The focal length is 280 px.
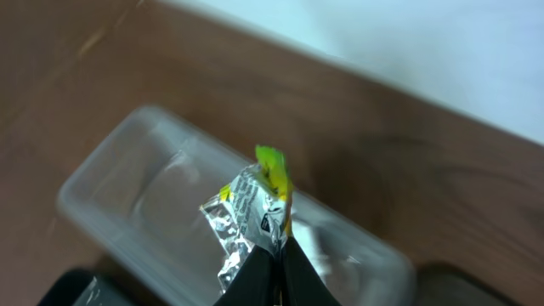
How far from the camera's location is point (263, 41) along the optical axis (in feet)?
1.554

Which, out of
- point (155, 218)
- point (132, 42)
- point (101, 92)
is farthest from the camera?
point (132, 42)

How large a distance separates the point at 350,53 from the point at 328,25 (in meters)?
0.054

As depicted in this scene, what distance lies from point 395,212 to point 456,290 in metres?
0.098

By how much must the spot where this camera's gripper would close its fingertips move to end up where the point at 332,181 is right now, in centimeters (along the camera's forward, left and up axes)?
(26.4, -7.7, -0.3)

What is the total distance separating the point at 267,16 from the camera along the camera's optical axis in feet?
1.458

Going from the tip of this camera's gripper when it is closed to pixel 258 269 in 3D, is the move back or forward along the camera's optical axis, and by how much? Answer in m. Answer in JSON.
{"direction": "back", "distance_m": 0.027}

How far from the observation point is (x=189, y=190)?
0.365 meters

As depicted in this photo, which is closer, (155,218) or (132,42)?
(155,218)

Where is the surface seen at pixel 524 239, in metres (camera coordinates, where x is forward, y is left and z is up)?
(0.314, -0.288, -0.098)

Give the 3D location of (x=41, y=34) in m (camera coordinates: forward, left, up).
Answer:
(0.508, 0.433, 0.222)

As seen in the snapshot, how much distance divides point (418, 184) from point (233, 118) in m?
0.268

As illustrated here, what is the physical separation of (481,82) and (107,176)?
1.478ft

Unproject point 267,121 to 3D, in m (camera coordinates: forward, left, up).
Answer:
(0.405, 0.010, 0.047)

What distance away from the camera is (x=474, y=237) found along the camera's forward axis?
0.318 m

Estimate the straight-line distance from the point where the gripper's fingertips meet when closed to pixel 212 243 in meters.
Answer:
0.261

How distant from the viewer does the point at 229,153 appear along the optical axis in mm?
386

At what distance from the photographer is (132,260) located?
0.331 meters

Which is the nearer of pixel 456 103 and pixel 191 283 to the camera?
pixel 191 283

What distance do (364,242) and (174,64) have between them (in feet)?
1.319

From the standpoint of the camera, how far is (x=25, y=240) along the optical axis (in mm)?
351

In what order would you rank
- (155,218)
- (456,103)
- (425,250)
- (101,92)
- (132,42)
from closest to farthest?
(425,250), (155,218), (456,103), (101,92), (132,42)

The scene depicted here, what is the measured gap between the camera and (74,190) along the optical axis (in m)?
0.273

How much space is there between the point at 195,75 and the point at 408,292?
16.59 inches

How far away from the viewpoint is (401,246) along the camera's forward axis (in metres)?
0.320

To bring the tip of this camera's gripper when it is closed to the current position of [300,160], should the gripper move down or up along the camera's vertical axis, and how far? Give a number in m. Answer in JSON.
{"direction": "up", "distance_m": 0.025}

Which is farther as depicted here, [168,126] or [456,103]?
[456,103]
